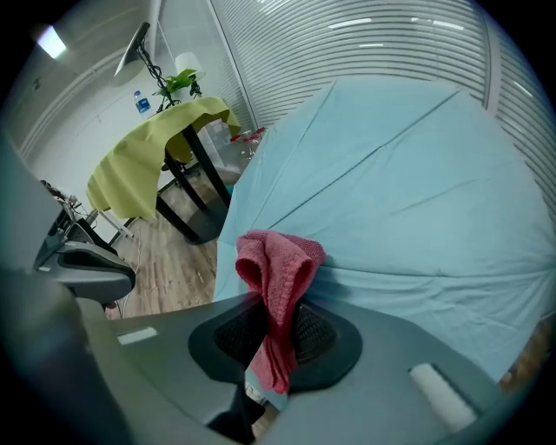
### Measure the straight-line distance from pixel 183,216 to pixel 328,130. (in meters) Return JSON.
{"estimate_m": 1.63}

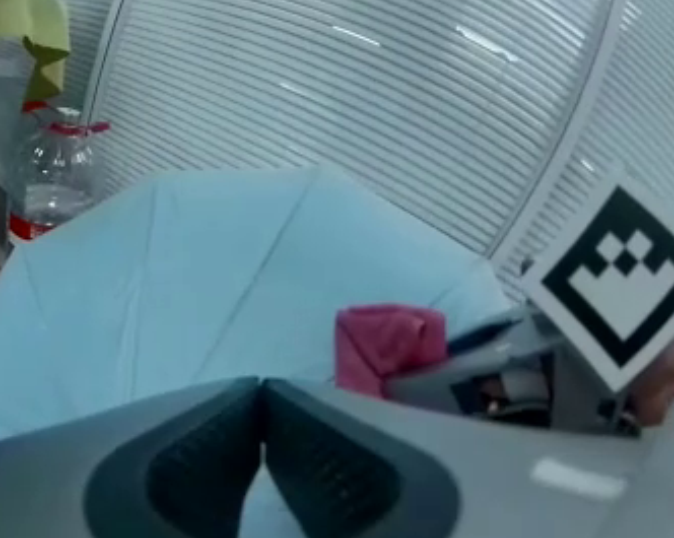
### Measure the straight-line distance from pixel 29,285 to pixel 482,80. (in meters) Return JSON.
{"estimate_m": 0.84}

